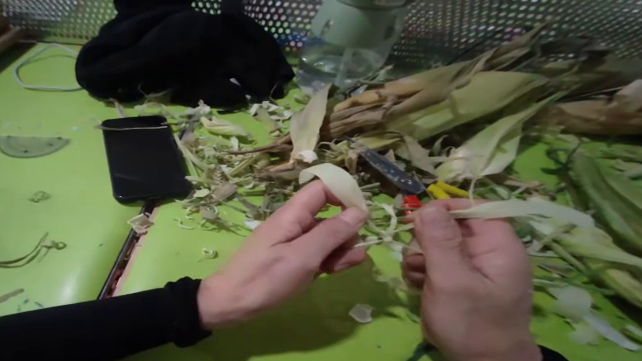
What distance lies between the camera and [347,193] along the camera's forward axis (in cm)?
20.7

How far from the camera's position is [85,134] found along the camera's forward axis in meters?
0.348

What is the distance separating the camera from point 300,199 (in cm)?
20.0

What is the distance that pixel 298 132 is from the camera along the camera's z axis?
37.5 cm

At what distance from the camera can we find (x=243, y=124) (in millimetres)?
425

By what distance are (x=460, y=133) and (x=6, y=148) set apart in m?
0.546

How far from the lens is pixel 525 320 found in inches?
7.42

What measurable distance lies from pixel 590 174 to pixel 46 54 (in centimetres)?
72.8

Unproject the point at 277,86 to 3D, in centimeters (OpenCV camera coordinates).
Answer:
(-6.9, -17.1, 51.1)

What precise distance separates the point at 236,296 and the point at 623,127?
1.927 ft

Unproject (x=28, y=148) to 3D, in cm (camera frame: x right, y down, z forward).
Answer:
(-33.3, -6.0, 31.0)

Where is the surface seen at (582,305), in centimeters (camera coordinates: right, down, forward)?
(20.6, 14.0, 31.5)

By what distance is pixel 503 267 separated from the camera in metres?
0.195

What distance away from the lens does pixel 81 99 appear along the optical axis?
40.4cm

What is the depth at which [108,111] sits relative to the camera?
39.2 cm
